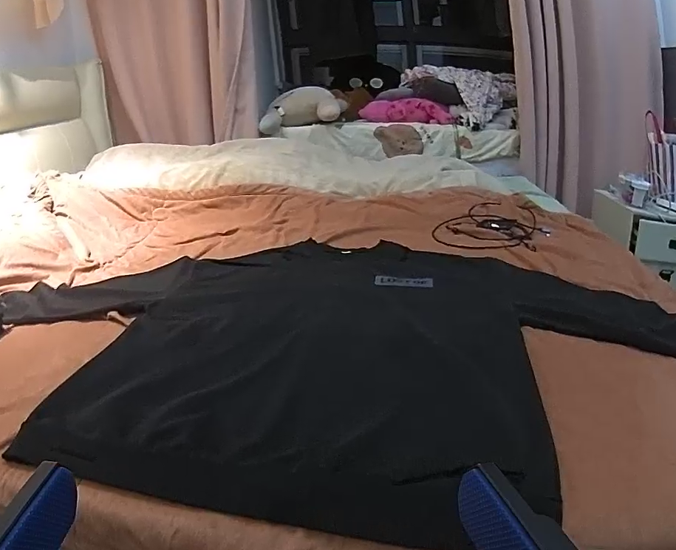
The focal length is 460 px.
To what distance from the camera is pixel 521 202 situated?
126.1 cm

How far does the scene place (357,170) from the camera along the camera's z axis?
1.579 metres

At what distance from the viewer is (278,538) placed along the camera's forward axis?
0.287 metres

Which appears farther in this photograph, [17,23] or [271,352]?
[17,23]

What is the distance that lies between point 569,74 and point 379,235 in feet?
4.379

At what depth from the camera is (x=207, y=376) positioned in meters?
0.479

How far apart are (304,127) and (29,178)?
3.803 feet

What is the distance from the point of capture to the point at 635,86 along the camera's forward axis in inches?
65.42

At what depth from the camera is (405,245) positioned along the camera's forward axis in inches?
38.92

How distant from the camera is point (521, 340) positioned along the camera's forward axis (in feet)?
1.851

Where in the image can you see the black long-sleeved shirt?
(310, 369)

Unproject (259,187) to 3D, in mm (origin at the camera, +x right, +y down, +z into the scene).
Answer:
(-221, -257, 1357)

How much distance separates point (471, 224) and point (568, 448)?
80.0cm

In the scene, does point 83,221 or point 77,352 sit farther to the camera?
point 83,221

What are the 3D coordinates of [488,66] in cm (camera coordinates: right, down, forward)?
(94.6, -128.2, 261.2)

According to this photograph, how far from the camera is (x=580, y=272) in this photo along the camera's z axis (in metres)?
0.827

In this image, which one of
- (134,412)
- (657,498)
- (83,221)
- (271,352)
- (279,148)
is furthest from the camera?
(279,148)

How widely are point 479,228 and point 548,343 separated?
57.0 centimetres
